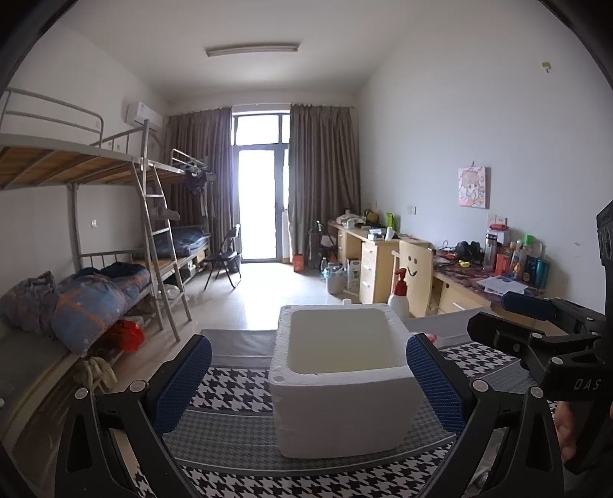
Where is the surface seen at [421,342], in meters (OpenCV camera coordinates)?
(0.051, 0.034, 0.094)

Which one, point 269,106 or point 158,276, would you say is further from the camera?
point 269,106

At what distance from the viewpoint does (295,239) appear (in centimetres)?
378.9

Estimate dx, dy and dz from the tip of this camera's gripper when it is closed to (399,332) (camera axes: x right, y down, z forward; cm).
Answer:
(11.8, 5.1, 15.2)

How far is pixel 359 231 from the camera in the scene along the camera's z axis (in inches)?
102.00

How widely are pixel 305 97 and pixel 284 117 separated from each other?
51.3 centimetres

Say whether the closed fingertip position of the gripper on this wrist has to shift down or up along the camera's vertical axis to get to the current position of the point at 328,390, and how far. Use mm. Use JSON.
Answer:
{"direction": "down", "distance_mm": 81}

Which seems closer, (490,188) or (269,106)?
(490,188)

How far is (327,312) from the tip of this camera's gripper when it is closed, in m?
0.227

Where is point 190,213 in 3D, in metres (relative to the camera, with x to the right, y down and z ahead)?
(-1.927, -0.871, 3.453)

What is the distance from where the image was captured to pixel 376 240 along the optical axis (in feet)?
6.286

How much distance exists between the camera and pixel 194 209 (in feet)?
11.294

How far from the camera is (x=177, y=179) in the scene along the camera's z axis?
2640 millimetres

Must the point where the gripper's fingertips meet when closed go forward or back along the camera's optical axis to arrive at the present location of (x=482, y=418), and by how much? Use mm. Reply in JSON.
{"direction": "back", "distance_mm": 85}

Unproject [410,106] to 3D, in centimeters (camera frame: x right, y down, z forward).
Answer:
(107.0, -168.8, 189.7)

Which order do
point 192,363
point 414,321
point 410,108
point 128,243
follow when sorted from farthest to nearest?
point 128,243, point 410,108, point 414,321, point 192,363

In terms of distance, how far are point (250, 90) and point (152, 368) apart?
13.458 feet

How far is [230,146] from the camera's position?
331.1 cm

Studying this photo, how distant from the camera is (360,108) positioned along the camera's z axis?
3.197 meters

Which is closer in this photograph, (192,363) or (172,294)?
(192,363)

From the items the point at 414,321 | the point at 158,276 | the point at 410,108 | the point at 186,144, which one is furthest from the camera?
the point at 186,144

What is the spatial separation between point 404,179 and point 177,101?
153.66 inches

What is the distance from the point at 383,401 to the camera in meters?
0.208

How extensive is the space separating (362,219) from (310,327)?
2.827 metres

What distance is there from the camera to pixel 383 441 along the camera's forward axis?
0.235 metres

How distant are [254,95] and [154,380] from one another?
4.298m

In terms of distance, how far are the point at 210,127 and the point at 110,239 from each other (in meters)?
2.346
